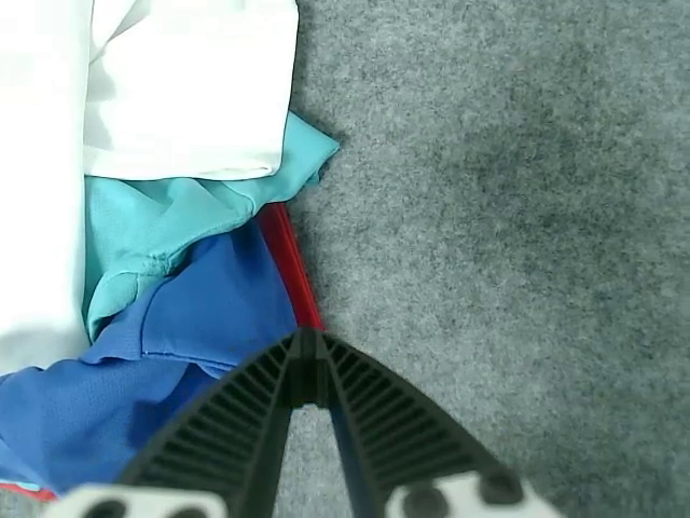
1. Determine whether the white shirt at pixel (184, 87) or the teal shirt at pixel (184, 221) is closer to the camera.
It's the teal shirt.
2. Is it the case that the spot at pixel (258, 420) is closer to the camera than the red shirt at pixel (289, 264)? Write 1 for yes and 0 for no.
1
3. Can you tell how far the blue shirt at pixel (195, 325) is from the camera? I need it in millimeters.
Its depth is about 188 mm.
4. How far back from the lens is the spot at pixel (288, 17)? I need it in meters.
It's roughly 0.24 m from the lens.
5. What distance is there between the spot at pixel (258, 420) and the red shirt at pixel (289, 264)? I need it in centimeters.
It comes to 16 cm.
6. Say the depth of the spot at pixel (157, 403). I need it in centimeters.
It's 21 cm away.
